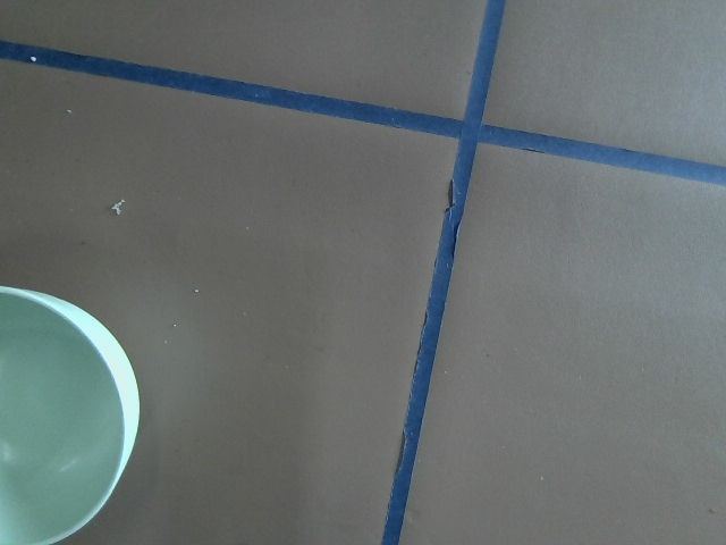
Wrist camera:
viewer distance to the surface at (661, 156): 28.8 cm
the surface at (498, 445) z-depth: 30.5 cm
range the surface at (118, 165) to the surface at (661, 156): 30.2 cm
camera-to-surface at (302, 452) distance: 30.8 cm
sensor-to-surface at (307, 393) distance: 30.5 cm
